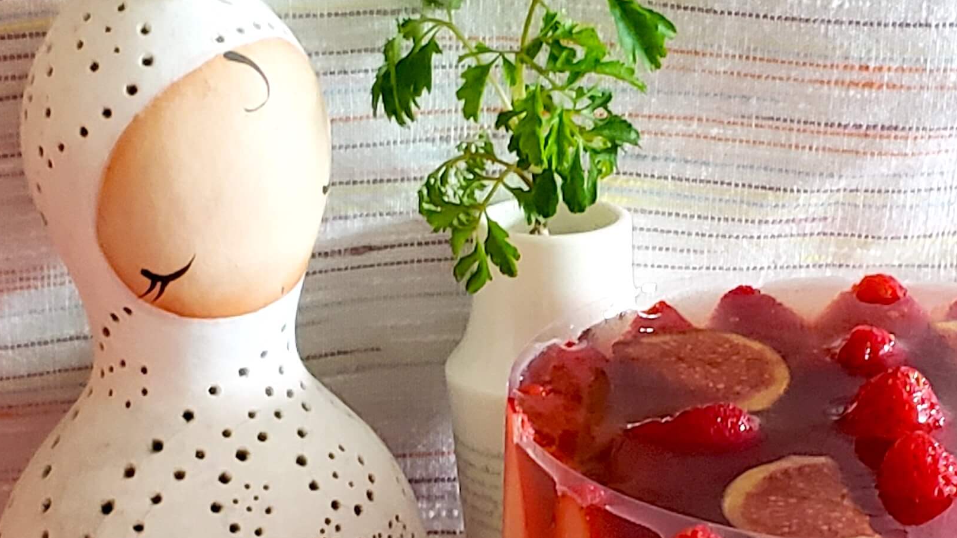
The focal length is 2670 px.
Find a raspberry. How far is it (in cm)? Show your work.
Pixel: (893, 406)
Edge pixels: (843, 419), (934, 394)
Size in the image = sqrt((934 - 843)^2 + (419 - 394)^2) = 94 px
True size: about 2.2 cm
Depth = focal length * true size / size in the image = 2670 * 2.2 / 94 = 62.5 cm
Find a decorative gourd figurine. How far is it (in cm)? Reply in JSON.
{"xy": [193, 398], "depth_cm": 66.3}
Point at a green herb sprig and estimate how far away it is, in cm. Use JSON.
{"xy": [527, 102], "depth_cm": 68.6}
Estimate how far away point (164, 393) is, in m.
0.663
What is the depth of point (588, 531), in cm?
61.1
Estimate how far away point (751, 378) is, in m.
0.658
